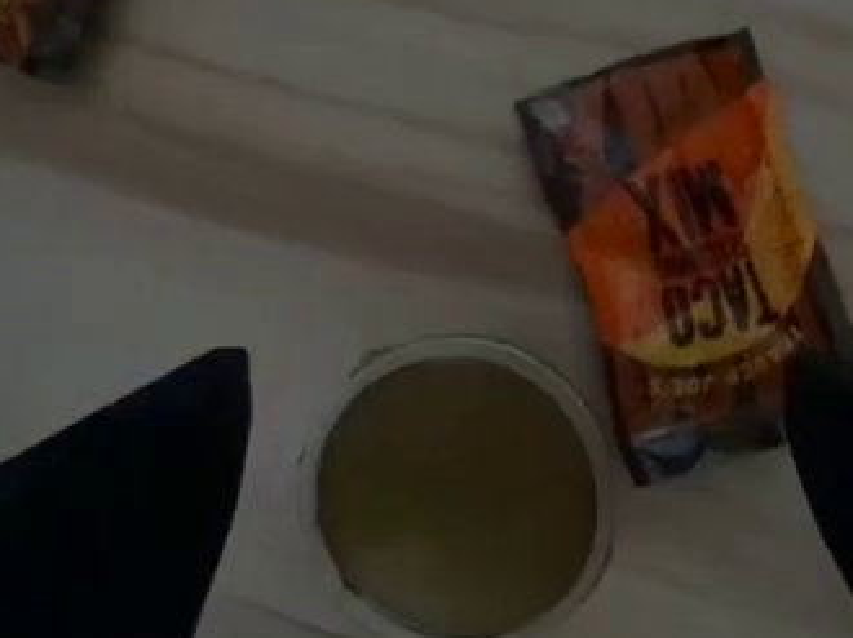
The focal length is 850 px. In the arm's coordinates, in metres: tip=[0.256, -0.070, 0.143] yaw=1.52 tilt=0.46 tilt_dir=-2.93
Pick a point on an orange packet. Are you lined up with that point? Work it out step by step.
Orange packet: at (691, 257)
Spot straight below the gripper: (541, 357)
Gap right in the image: about 0.042 m
Gap up in the image: about 0.024 m
Image right, in the arm's axes = (cos(yaw), sin(yaw)) = (cos(1.52), sin(1.52)) = (0.051, 0.999)
Image up, in the arm's axes = (-sin(yaw), cos(yaw)) = (-0.999, 0.051)
Move = gap right * image right + gap up * image up = 0.042 * (0.051, 0.999) + 0.024 * (-0.999, 0.051) = (-0.022, 0.043) m
Goal = tip + move = (0.256, -0.070) + (-0.022, 0.043) = (0.234, -0.027) m
Length of the move = sqrt((-0.022)^2 + 0.043^2) = 0.048 m
Lined up (within 0.02 m)? 0.048 >= 0.02, so no
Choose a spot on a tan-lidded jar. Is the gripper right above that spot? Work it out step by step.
Tan-lidded jar: at (458, 489)
Spot straight below the gripper: (541, 357)
Gap right in the image: about -0.016 m
Gap up in the image: about -0.024 m
Image right, in the arm's axes = (cos(yaw), sin(yaw)) = (cos(1.52), sin(1.52)) = (0.051, 0.999)
Image up, in the arm's axes = (-sin(yaw), cos(yaw)) = (-0.999, 0.051)
Move = gap right * image right + gap up * image up = -0.016 * (0.051, 0.999) + (-0.024) * (-0.999, 0.051) = (0.023, -0.017) m
Goal = tip + move = (0.256, -0.070) + (0.023, -0.017) = (0.279, -0.087) m
Length of the move = sqrt(0.023^2 + (-0.017)^2) = 0.029 m
Lined up (within 0.02 m)? 0.029 >= 0.02, so no
